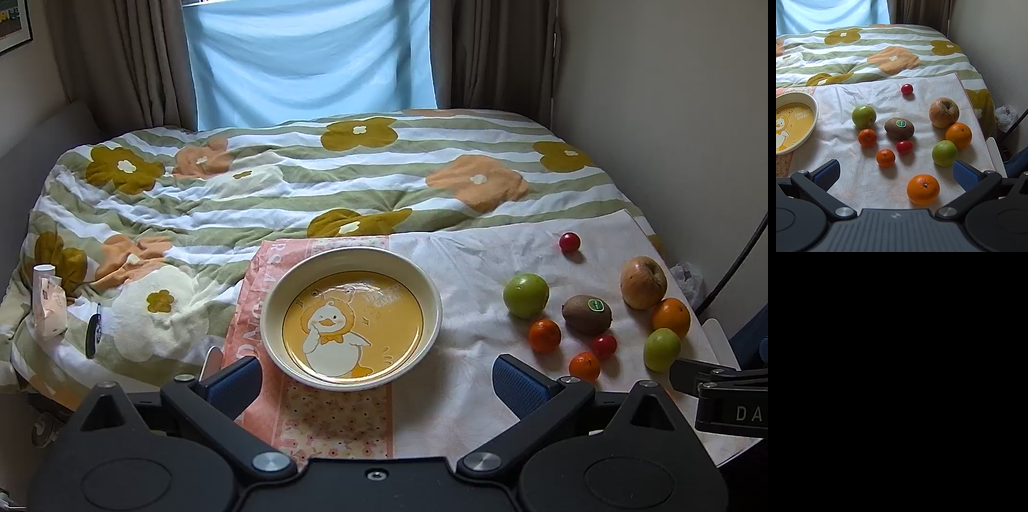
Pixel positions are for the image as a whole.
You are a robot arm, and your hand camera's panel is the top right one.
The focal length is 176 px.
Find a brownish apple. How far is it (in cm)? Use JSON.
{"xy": [943, 112], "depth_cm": 36.9}
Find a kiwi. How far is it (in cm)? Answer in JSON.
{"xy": [899, 128], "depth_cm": 36.6}
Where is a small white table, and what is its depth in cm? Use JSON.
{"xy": [993, 150], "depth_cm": 34.4}
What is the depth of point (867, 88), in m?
0.493
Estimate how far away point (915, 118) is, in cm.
42.7
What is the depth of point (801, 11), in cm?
124.3
